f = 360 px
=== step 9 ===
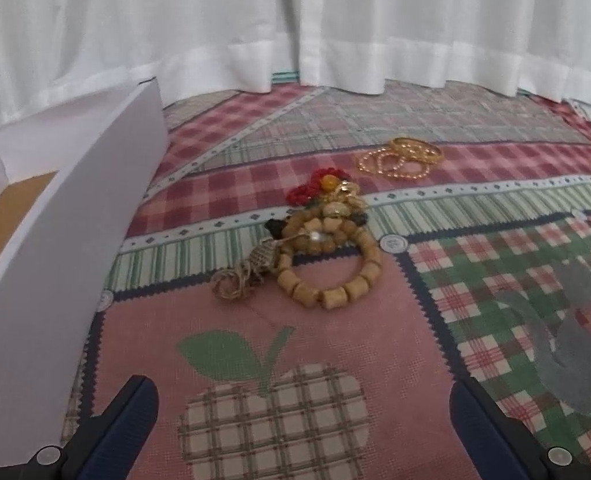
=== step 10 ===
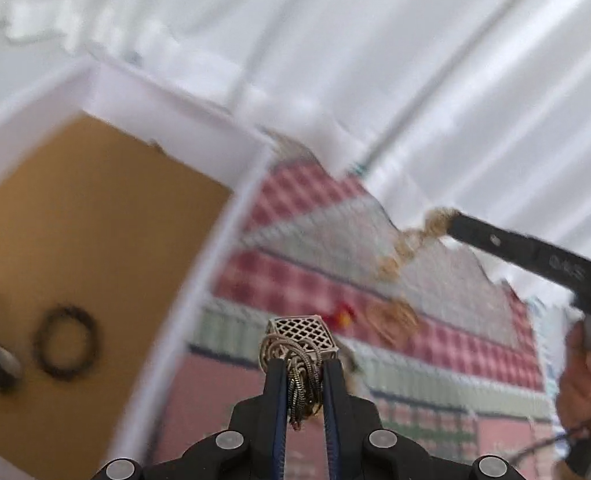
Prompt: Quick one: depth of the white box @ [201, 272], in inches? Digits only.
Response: 12.0

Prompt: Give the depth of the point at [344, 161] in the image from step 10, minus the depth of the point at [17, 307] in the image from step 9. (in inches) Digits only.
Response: 19.3

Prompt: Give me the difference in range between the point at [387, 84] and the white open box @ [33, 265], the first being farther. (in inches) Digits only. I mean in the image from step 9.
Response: 16.8

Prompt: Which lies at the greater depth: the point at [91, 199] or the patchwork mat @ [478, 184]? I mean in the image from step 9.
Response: patchwork mat @ [478, 184]

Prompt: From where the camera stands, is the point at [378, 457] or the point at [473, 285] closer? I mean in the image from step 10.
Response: point at [378, 457]

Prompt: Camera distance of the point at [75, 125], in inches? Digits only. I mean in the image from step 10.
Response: 17.3

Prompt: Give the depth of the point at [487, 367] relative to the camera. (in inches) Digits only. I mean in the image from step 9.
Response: 7.9

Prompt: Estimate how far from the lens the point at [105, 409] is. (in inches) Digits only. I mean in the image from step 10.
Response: 10.7

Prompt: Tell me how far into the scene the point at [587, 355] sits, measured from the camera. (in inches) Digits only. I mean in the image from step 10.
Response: 6.2

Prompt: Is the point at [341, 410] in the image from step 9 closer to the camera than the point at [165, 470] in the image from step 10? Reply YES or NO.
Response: NO

